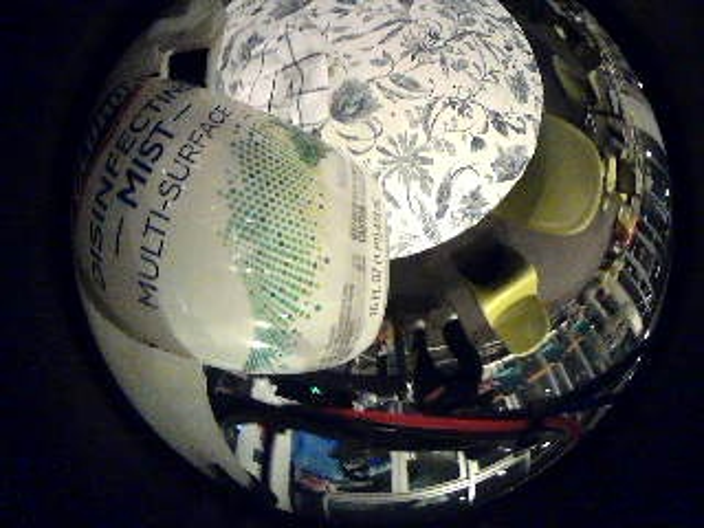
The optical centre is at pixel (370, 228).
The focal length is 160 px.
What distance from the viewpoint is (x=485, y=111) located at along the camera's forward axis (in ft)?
0.80

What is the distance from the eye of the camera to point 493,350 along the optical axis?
154.7 cm

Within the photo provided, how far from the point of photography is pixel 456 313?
1.46 m

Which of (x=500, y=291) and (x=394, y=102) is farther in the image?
(x=500, y=291)

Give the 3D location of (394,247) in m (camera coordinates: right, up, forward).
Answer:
(0.046, -0.053, 0.355)

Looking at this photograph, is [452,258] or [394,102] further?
[452,258]

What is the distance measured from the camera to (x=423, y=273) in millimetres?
1367

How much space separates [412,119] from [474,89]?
0.15m

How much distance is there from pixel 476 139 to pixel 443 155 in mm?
79

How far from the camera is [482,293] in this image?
41.24 inches

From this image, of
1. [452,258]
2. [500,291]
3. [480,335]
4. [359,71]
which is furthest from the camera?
[480,335]

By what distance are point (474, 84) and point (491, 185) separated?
0.21m

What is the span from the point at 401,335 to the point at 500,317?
85.1cm

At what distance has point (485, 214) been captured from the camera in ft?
1.07

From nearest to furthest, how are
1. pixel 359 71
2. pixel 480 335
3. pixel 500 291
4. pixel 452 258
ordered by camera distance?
pixel 359 71 < pixel 500 291 < pixel 452 258 < pixel 480 335

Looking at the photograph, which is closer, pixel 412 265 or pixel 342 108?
pixel 342 108

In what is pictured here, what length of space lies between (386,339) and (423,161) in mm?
1300

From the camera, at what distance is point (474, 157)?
0.919 feet

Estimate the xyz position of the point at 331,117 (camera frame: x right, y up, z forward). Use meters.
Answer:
(-0.074, 0.182, 0.253)

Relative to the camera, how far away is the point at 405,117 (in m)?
0.26

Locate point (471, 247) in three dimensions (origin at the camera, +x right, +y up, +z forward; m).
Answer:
(0.830, -0.209, 1.269)

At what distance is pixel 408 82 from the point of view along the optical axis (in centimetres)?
23.0

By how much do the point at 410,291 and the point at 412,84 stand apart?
1526 mm
